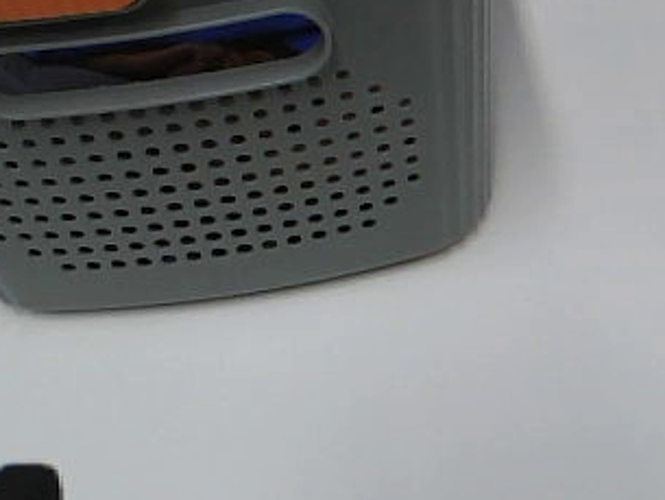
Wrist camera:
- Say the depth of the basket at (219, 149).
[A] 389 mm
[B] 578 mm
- [A]
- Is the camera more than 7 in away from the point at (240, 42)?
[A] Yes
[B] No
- [A]
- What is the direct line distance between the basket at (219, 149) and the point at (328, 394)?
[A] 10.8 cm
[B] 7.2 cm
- [A]
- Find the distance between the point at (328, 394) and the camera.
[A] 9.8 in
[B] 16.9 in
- [B]
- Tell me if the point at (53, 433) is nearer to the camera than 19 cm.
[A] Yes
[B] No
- [B]
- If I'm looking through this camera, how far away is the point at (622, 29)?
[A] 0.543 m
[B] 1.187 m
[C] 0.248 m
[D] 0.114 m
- [A]
